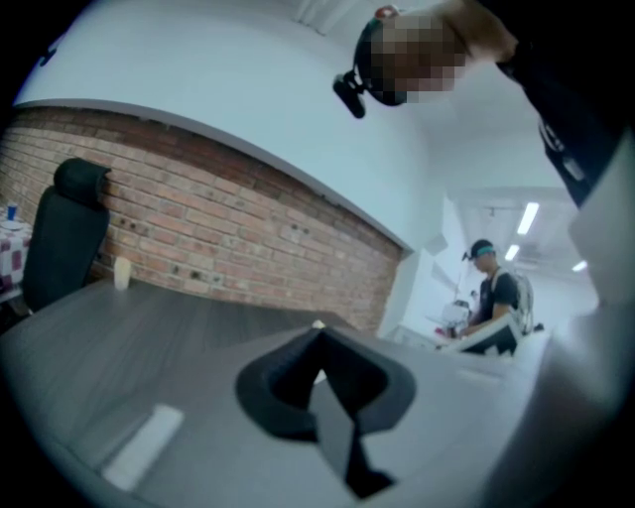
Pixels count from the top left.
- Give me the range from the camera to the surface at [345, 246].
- About 90.2 cm.
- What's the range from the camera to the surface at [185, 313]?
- About 36.2 cm.
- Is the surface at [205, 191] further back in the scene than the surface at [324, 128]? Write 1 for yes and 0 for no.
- 0
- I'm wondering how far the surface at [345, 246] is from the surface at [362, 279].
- About 29.2 cm.
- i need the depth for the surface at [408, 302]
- About 111.5 cm.
